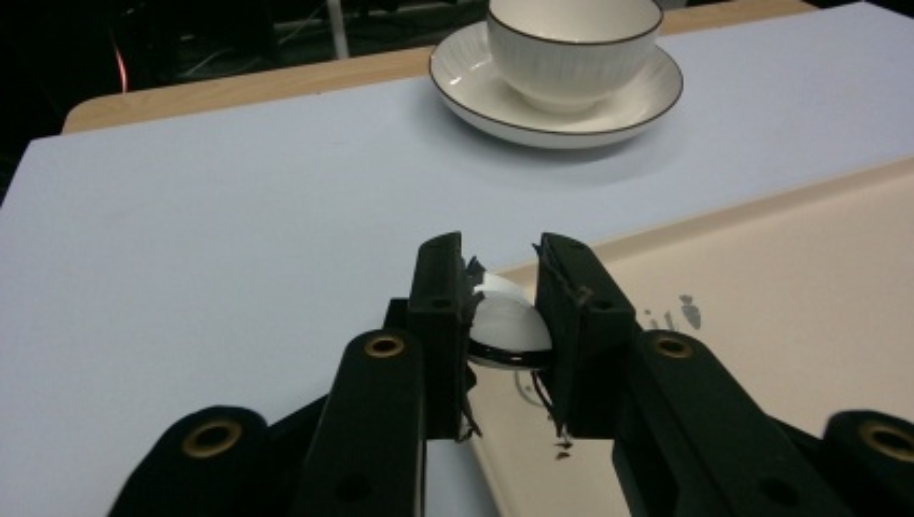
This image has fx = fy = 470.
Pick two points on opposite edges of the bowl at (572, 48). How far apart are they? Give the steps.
Physical size ~ 10.0 cm
Opposite edges: (492, 57), (649, 57)
Size in pixels = 649 - 492 = 157 px
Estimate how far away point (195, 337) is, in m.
0.22
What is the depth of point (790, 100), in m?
0.37
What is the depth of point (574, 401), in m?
0.08
